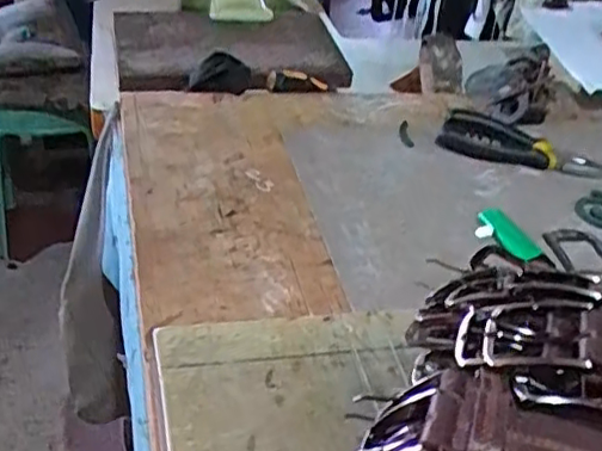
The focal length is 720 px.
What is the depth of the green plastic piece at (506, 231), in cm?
61.5
